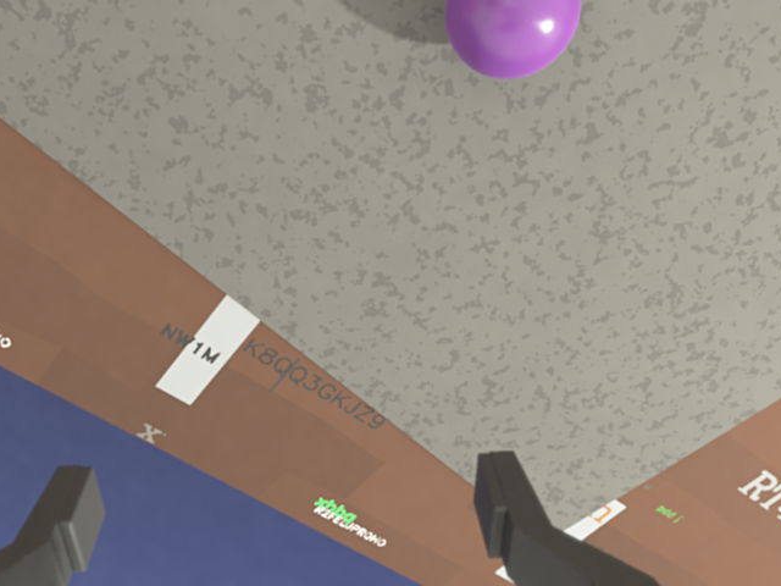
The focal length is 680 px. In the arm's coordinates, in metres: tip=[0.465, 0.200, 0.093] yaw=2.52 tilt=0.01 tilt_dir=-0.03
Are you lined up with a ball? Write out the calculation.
Ball: pixel (510, 33)
Going straight down, the gripper lands at: (302, 198)
Error right in the picture ≈ 0.068 m
Error up in the picture ≈ 0.068 m
Picture right, in the arm's axes = (cos(yaw), sin(yaw)) = (cos(2.52), sin(2.52)) = (-0.813, 0.582)
Picture up, in the arm's axes = (-sin(yaw), cos(yaw)) = (-0.582, -0.813)
Move = error right · picture right + error up · picture up = 0.068 · (-0.813, 0.582) + 0.068 · (-0.582, -0.813) = (-0.095, -0.016) m
Target = tip + move = (0.465, 0.200) + (-0.095, -0.016) = (0.370, 0.184) m
Distance to move = √((-0.095)² + (-0.016)²) = 0.096 m
Lined up (within 0.02 m)? 0.096 ≥ 0.02, so no
